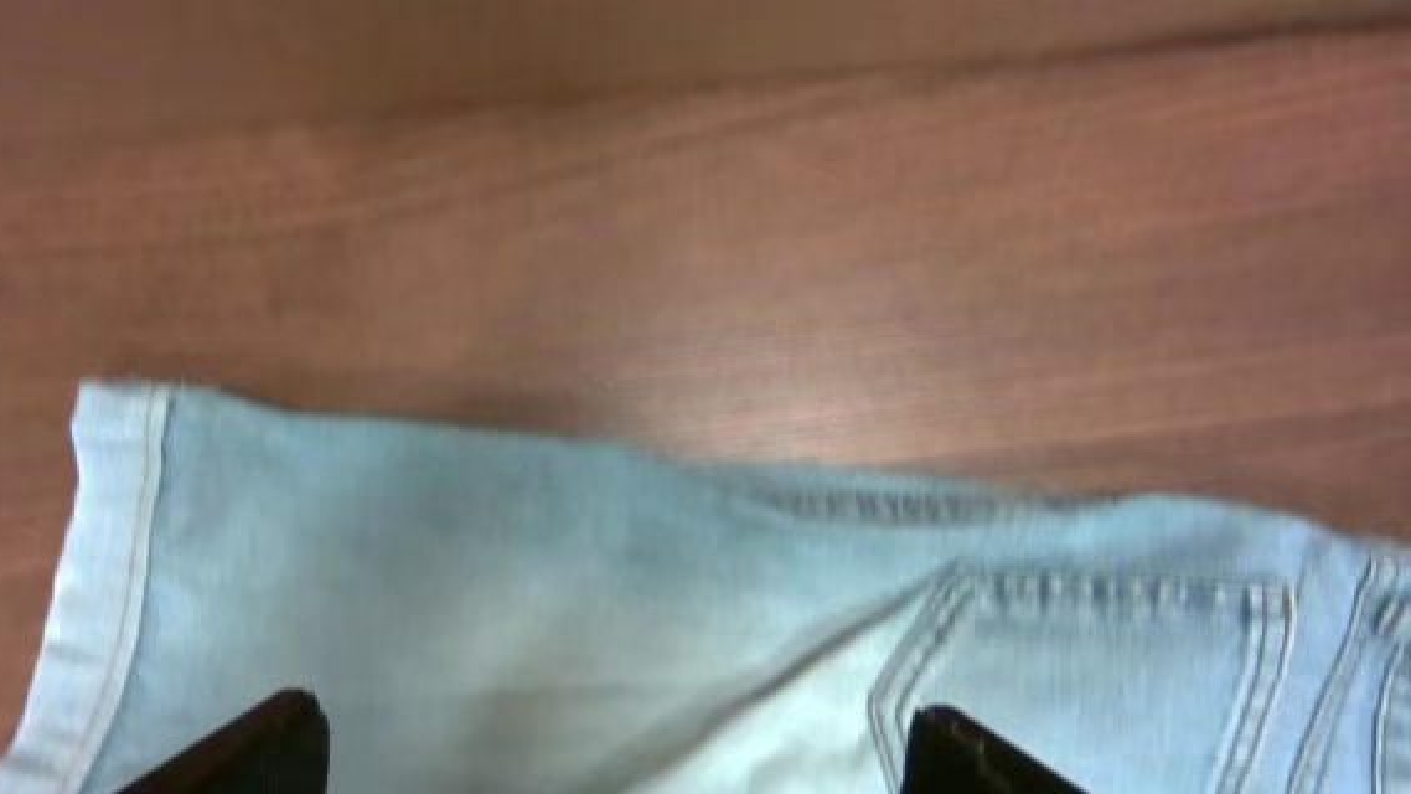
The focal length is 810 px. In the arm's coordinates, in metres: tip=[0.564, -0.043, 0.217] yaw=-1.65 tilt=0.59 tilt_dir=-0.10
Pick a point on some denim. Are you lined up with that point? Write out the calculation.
Denim: at (621, 643)
Going straight down, the gripper lands at: (605, 612)
Error right in the image ≈ 0.007 m
Error up in the image ≈ -0.012 m
Image right, in the arm's axes = (cos(yaw), sin(yaw)) = (cos(-1.65), sin(-1.65)) = (-0.079, -0.997)
Image up, in the arm's axes = (-sin(yaw), cos(yaw)) = (0.997, -0.079)
Move = error right × image right + error up × image up = 0.007 × (-0.079, -0.997) + (-0.012) × (0.997, -0.079) = (-0.013, -0.006) m
Target = tip + move = (0.564, -0.043) + (-0.013, -0.006) = (0.551, -0.049) m
Length of the move = √((-0.013)² + (-0.006)²) = 0.014 m
Lined up (within 0.02 m)? 0.014 < 0.02, so yes
